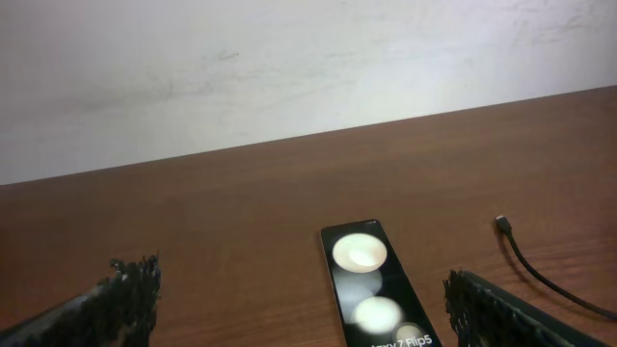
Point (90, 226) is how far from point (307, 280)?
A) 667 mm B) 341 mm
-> B
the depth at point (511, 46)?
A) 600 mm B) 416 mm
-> A
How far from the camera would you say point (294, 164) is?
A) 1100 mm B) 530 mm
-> B
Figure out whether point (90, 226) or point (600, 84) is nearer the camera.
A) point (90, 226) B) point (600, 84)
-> A
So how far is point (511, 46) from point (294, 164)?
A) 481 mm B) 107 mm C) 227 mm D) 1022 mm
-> A
